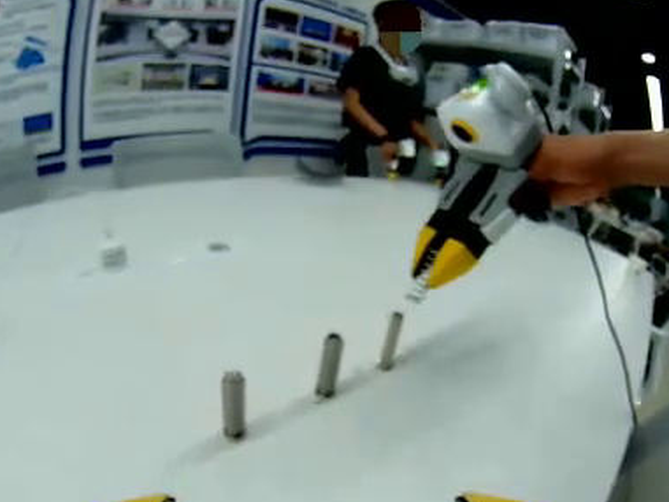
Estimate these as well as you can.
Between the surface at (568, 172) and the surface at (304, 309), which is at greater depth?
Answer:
the surface at (304, 309)
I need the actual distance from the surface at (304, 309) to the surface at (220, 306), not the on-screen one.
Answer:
about 9.7cm
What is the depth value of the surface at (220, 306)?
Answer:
about 40.6cm
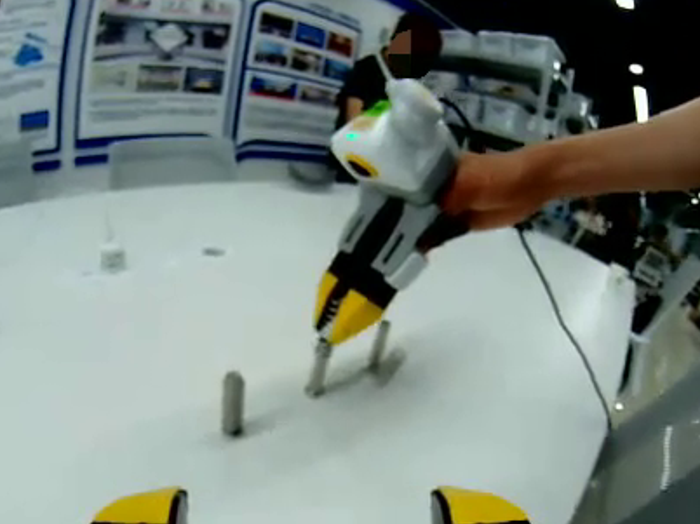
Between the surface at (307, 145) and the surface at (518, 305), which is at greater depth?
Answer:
the surface at (307, 145)
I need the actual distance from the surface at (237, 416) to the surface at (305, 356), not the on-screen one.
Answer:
about 13.1cm
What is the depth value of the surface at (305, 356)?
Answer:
about 36.6cm
